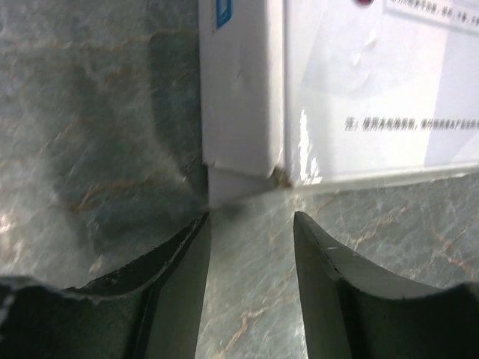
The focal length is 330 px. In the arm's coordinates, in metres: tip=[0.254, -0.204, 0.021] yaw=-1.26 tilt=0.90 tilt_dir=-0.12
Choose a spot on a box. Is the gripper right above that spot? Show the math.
Box: pixel (368, 93)
Going straight down, the gripper lands at: (238, 215)
Offset right in the image ≈ 0.017 m
Offset up in the image ≈ 0.051 m
Image right, in the arm's axes = (cos(yaw), sin(yaw)) = (cos(-1.26), sin(-1.26)) = (0.306, -0.952)
Image up, in the arm's axes = (-sin(yaw), cos(yaw)) = (0.952, 0.306)
Move = offset right × image right + offset up × image up = 0.017 × (0.306, -0.952) + 0.051 × (0.952, 0.306) = (0.054, -0.001) m
Goal = tip + move = (0.254, -0.204) + (0.054, -0.001) = (0.308, -0.205) m
Length of the move = √(0.054² + (-0.001)²) = 0.054 m
Lined up (within 0.02 m)? 0.054 ≥ 0.02, so no
